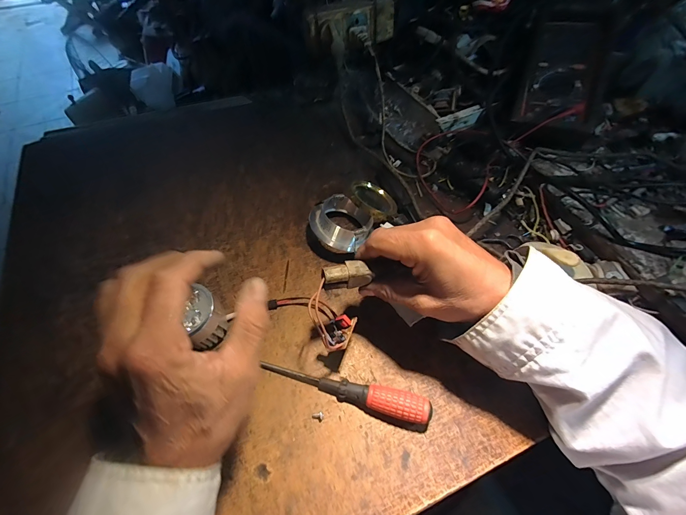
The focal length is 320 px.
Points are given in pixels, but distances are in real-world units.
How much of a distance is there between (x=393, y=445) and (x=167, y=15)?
6.235 feet

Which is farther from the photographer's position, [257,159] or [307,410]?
[257,159]

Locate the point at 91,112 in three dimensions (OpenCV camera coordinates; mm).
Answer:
(-913, -527, 1159)

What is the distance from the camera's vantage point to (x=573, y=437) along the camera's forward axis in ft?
0.858

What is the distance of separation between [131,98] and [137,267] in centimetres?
187.7

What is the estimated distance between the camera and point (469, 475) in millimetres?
272

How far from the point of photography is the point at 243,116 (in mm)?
532

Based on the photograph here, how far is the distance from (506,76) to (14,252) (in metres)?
0.692

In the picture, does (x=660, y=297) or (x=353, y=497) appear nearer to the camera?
(x=353, y=497)

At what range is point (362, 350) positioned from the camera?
0.324m

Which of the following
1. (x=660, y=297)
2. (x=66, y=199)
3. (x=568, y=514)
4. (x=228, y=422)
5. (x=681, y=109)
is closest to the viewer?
(x=228, y=422)

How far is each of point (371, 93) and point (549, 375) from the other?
487 mm

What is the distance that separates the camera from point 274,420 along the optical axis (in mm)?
284

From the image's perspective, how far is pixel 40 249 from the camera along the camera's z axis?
0.358 meters

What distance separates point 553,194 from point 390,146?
23.7 centimetres

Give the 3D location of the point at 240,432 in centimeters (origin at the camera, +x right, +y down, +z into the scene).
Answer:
(-8.9, 15.1, 27.7)

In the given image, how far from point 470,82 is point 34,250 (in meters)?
0.631

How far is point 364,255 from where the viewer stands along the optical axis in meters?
0.277

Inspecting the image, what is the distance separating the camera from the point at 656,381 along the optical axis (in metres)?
0.236

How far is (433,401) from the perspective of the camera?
303 mm

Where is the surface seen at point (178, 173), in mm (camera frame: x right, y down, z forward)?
(-223, -114, 433)

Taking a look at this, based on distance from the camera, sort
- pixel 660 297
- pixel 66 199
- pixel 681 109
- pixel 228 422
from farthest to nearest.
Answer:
pixel 681 109, pixel 66 199, pixel 660 297, pixel 228 422

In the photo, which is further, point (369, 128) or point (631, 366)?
point (369, 128)
